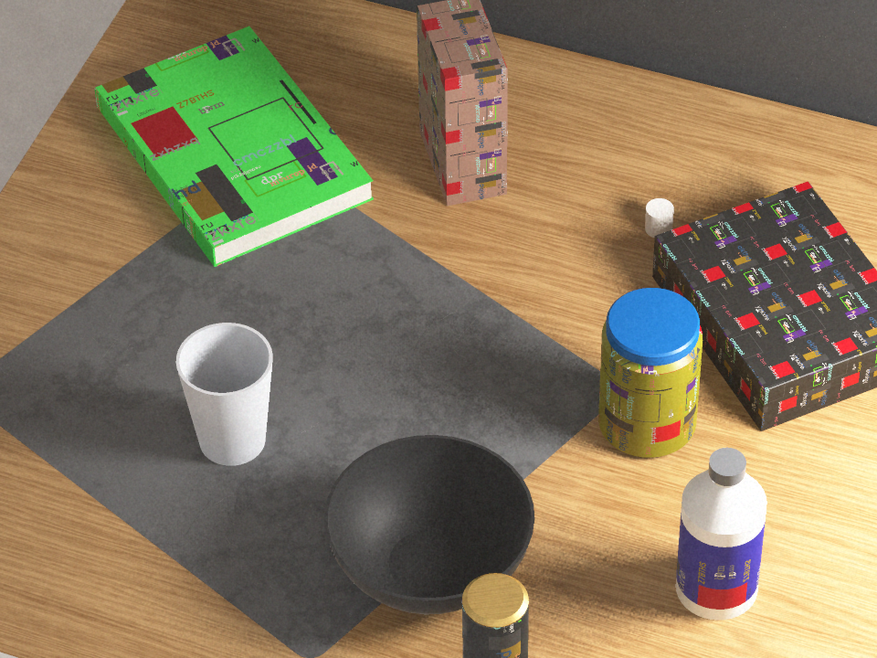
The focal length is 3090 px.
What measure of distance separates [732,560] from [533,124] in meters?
0.619

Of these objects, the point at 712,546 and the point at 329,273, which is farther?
the point at 329,273

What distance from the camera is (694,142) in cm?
298.7

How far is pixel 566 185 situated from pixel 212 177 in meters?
0.337

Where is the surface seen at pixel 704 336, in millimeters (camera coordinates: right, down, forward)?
(240, 7, 2795)

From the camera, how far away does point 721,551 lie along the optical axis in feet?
8.326

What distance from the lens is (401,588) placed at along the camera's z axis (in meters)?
2.629

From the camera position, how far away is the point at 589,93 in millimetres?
3034

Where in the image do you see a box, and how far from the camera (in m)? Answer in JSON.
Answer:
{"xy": [462, 100], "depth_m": 2.835}

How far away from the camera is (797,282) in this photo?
2786 mm

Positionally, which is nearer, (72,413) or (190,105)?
(72,413)

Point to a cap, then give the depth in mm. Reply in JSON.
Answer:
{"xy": [659, 217], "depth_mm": 2883}

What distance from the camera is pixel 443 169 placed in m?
2.912

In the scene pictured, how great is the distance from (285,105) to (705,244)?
449 millimetres

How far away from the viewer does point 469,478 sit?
266.8cm

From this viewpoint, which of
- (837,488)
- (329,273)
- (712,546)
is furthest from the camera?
(329,273)

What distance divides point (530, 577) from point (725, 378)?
0.927 feet

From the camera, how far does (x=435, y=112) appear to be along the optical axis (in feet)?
9.494

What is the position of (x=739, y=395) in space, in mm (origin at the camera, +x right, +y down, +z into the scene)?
(269, 59, 2763)
